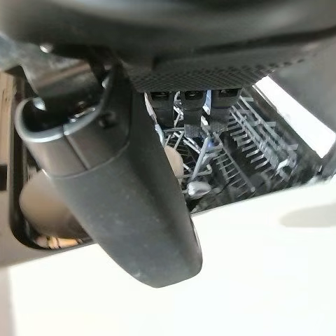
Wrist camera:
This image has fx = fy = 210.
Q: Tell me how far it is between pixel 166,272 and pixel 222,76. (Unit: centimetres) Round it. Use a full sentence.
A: Pixel 166,272 and pixel 222,76 are 7 cm apart.
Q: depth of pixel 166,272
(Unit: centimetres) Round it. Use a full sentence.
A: In this image, the depth of pixel 166,272 is roughly 8 cm.
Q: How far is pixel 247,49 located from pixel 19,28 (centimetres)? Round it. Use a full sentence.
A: Measured in 3D, the distance from pixel 247,49 to pixel 19,28 is 5 cm.
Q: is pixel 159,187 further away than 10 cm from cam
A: no
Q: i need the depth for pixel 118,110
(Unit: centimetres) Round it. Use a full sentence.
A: The depth of pixel 118,110 is 5 cm.
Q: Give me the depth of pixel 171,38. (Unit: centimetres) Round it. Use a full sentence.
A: Looking through the camera, pixel 171,38 is about 5 cm away.
